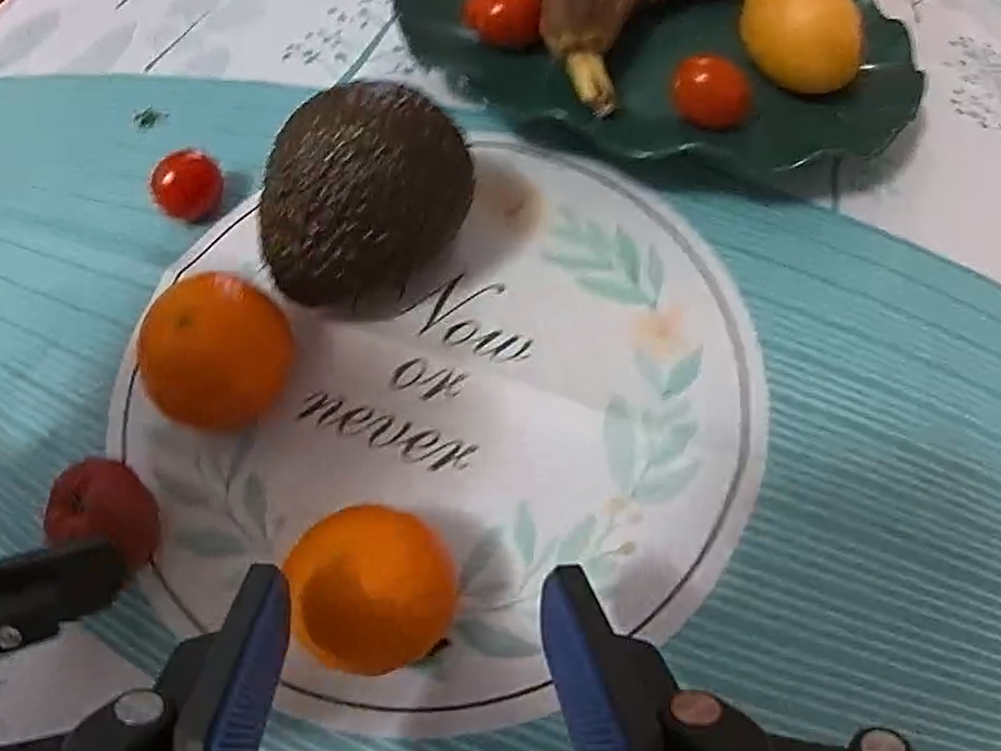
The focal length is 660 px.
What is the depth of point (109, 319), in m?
0.223
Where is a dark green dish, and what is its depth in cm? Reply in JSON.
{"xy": [787, 131], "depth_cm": 20.7}
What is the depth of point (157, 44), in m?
0.317
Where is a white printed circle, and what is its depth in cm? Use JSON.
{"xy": [564, 393], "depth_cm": 18.2}
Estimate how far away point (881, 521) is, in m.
0.149
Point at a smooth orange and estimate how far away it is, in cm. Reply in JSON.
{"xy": [372, 579], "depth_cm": 13.2}
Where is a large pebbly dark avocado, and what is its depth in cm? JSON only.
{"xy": [366, 189], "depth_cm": 16.8}
